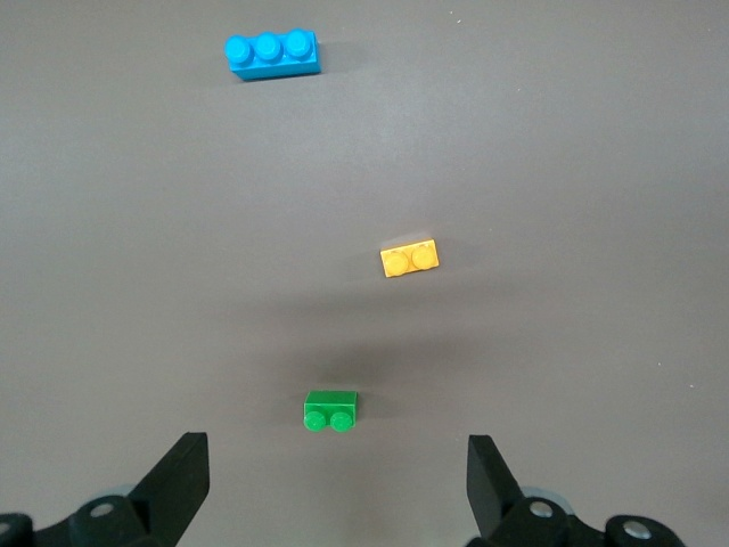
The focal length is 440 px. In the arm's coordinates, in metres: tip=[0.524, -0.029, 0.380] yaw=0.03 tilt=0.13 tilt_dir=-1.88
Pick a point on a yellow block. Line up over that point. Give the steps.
Yellow block: at (409, 259)
Going straight down, the gripper lands at: (373, 262)
Gap right in the image: about 0.041 m
Gap up in the image: about 0.010 m
Image right, in the arm's axes = (cos(yaw), sin(yaw)) = (cos(0.03), sin(0.03)) = (1.000, 0.030)
Image up, in the arm's axes = (-sin(yaw), cos(yaw)) = (-0.030, 1.000)
Move = gap right * image right + gap up * image up = 0.041 * (1.000, 0.030) + 0.010 * (-0.030, 1.000) = (0.041, 0.011) m
Goal = tip + move = (0.524, -0.029) + (0.041, 0.011) = (0.565, -0.018) m
Length of the move = sqrt(0.041^2 + 0.011^2) = 0.042 m
Lined up before moving (within 0.02 m)? 0.042 >= 0.02, so no
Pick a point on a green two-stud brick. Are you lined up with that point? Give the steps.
Green two-stud brick: at (332, 411)
Going straight down, the gripper lands at: (373, 262)
Gap right in the image: about -0.052 m
Gap up in the image: about -0.176 m
Image right, in the arm's axes = (cos(yaw), sin(yaw)) = (cos(0.03), sin(0.03)) = (1.000, 0.030)
Image up, in the arm's axes = (-sin(yaw), cos(yaw)) = (-0.030, 1.000)
Move = gap right * image right + gap up * image up = -0.052 * (1.000, 0.030) + (-0.176) * (-0.030, 1.000) = (-0.047, -0.178) m
Goal = tip + move = (0.524, -0.029) + (-0.047, -0.178) = (0.477, -0.207) m
Length of the move = sqrt((-0.047)^2 + (-0.178)^2) = 0.184 m
Lined up (within 0.02 m)? 0.184 >= 0.02, so no
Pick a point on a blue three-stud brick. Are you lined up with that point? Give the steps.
Blue three-stud brick: at (273, 55)
Going straight down, the gripper lands at: (373, 262)
Gap right in the image: about -0.097 m
Gap up in the image: about 0.227 m
Image right, in the arm's axes = (cos(yaw), sin(yaw)) = (cos(0.03), sin(0.03)) = (1.000, 0.030)
Image up, in the arm's axes = (-sin(yaw), cos(yaw)) = (-0.030, 1.000)
Move = gap right * image right + gap up * image up = -0.097 * (1.000, 0.030) + 0.227 * (-0.030, 1.000) = (-0.104, 0.224) m
Goal = tip + move = (0.524, -0.029) + (-0.104, 0.224) = (0.420, 0.195) m
Length of the move = sqrt((-0.104)^2 + 0.224^2) = 0.247 m
Lined up (within 0.02 m)? 0.247 >= 0.02, so no
